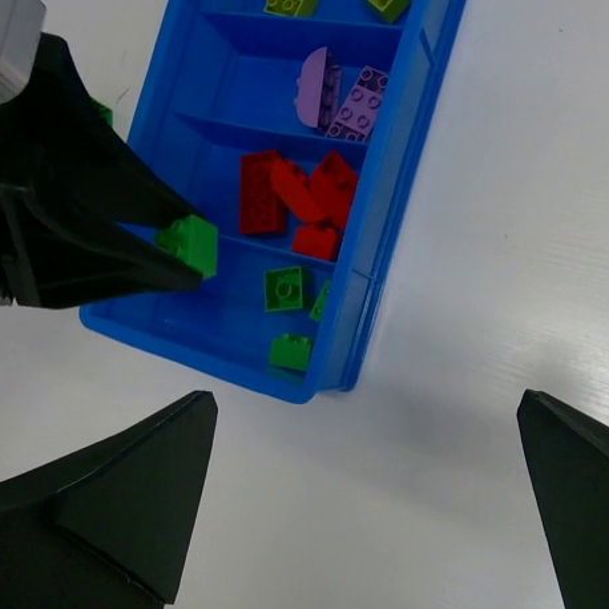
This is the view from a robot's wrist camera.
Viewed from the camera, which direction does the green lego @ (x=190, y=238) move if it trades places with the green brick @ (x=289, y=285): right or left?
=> right
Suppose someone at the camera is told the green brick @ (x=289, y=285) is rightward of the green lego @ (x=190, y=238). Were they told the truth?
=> yes
